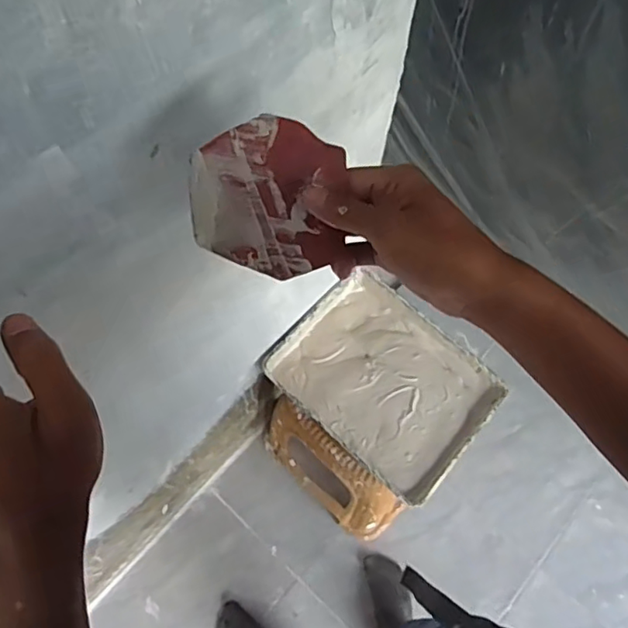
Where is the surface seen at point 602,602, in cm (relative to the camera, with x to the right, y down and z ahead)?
(64.7, 64.7, 131.2)

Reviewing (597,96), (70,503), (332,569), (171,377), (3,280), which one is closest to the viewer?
(70,503)

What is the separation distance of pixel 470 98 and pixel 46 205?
25.58 inches

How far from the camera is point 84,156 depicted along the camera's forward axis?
0.368 metres

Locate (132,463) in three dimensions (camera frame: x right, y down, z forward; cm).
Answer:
(-27.9, 22.9, 89.2)

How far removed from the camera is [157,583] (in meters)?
1.320

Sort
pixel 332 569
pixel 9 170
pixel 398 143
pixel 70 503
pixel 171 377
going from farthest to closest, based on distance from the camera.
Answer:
pixel 332 569 > pixel 398 143 > pixel 171 377 > pixel 9 170 > pixel 70 503

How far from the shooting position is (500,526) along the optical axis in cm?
136.6

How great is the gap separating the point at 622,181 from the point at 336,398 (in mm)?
562

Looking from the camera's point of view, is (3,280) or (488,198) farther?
(488,198)

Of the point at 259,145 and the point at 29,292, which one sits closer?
the point at 259,145

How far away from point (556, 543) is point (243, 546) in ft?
2.384

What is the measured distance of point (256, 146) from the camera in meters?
0.352

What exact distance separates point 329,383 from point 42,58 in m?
0.797

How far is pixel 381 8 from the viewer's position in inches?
20.58

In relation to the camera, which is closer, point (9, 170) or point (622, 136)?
point (9, 170)

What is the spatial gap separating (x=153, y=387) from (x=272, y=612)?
81.7cm

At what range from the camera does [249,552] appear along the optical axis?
1359mm

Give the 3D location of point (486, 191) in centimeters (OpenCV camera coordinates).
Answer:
(30.4, -21.7, 101.4)

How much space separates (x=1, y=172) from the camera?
334 mm

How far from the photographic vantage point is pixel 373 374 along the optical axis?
1.038 meters

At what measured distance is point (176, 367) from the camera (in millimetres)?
746

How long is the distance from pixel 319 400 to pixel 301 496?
0.524m
